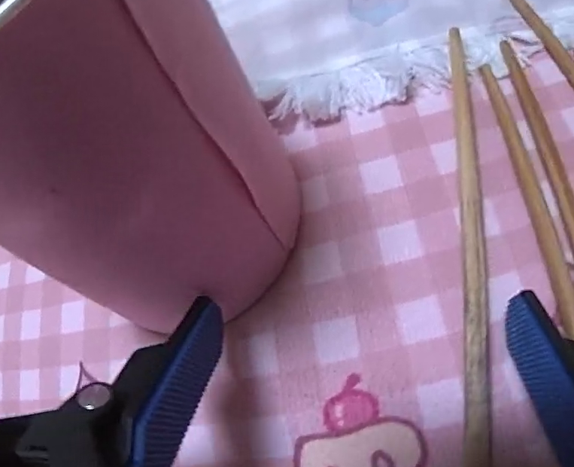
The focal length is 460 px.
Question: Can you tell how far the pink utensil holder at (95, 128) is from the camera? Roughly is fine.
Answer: 70 millimeters

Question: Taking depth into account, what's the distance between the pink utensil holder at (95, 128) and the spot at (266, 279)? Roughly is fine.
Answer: 78 millimeters

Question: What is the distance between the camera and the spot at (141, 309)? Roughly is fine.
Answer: 120 millimeters

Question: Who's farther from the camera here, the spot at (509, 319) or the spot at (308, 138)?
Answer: the spot at (308, 138)

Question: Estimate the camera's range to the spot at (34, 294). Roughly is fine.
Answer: 172 millimeters

